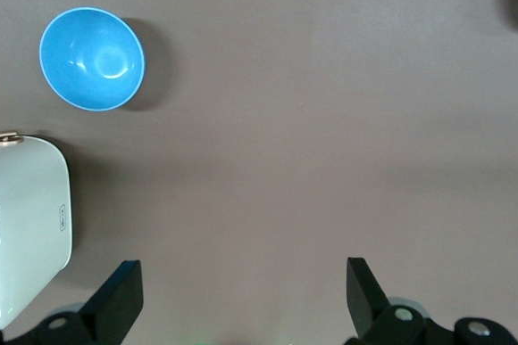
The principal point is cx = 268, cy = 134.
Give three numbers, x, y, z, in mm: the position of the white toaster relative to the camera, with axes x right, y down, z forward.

-310, 124, 440

